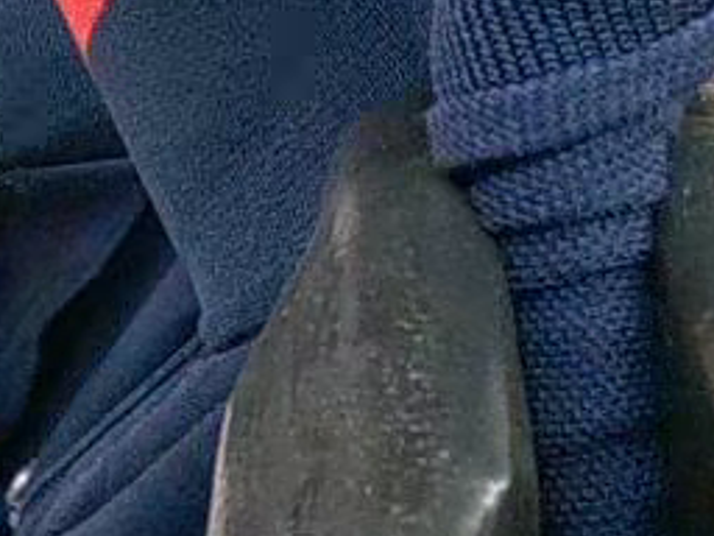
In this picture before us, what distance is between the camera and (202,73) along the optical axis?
0.13m

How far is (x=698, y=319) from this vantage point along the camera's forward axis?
2.47 inches

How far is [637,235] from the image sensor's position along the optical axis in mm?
68

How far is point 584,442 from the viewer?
6.7 centimetres

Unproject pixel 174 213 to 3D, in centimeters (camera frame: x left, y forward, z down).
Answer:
(2.2, 13.9, -0.7)

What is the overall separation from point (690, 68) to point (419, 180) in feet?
0.06

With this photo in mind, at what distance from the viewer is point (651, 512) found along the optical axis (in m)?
0.07

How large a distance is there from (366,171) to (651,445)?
2.4 cm

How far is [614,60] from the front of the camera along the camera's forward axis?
6.7 cm

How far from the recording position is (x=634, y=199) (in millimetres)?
68

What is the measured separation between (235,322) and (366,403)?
0.08 metres

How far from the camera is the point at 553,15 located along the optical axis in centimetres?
6.7

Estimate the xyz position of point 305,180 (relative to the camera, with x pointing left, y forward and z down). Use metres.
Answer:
(0.005, 0.124, -0.010)

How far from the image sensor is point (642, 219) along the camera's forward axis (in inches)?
2.68

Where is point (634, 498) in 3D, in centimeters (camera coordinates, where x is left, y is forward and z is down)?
(-1.6, 6.6, 1.3)

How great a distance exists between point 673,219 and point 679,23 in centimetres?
1.2
